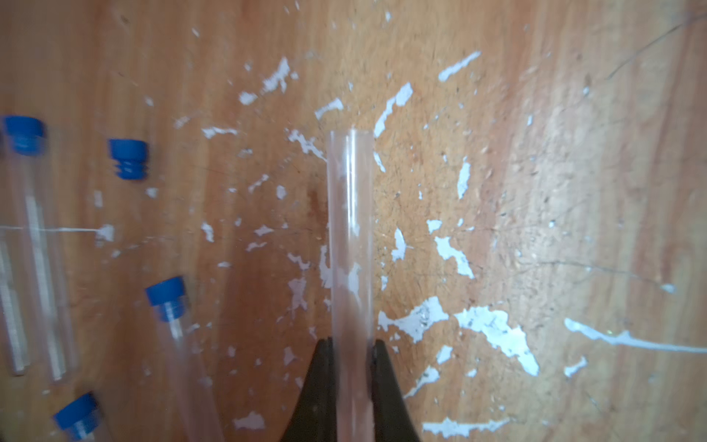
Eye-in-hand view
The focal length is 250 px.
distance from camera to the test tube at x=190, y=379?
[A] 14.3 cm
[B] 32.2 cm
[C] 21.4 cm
[A]
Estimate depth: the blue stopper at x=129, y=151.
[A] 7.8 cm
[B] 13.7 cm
[B]
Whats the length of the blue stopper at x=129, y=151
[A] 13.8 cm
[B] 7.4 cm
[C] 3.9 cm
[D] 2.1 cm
[D]
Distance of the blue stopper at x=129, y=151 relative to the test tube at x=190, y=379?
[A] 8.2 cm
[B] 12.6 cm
[B]
